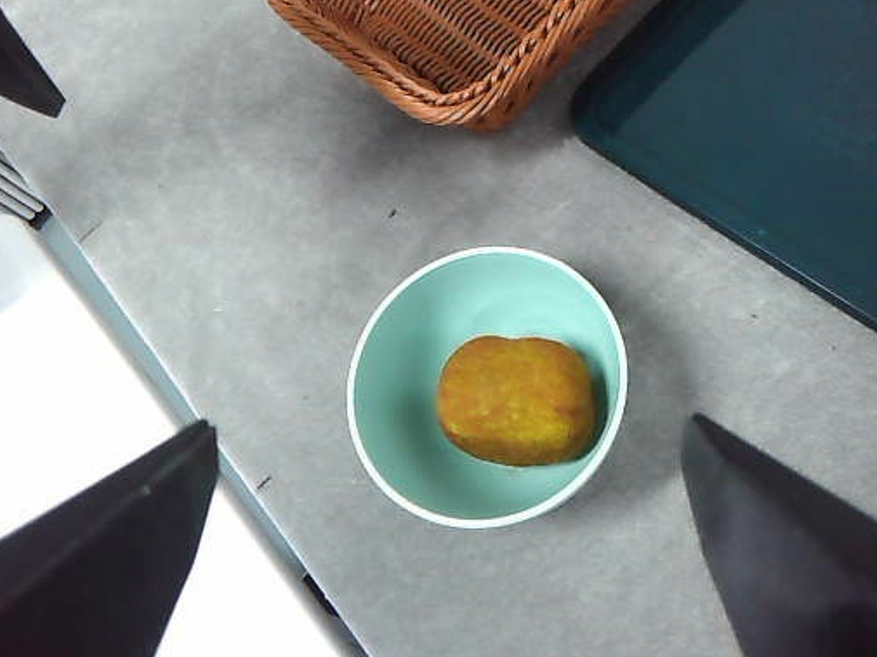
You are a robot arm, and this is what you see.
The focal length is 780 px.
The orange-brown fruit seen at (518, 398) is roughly 7.0 centimetres across.
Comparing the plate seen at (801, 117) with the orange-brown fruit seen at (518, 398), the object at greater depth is the plate.
